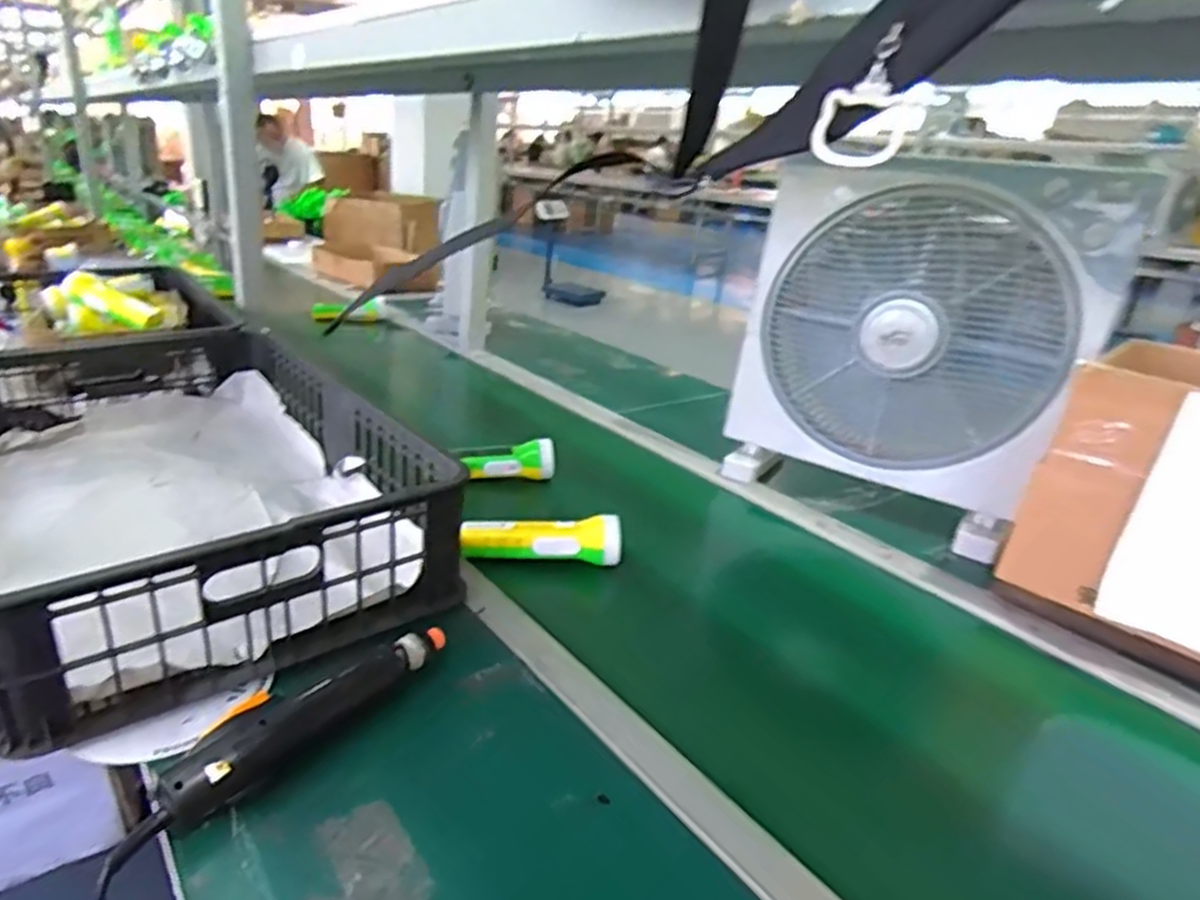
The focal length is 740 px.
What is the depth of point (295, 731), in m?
0.54
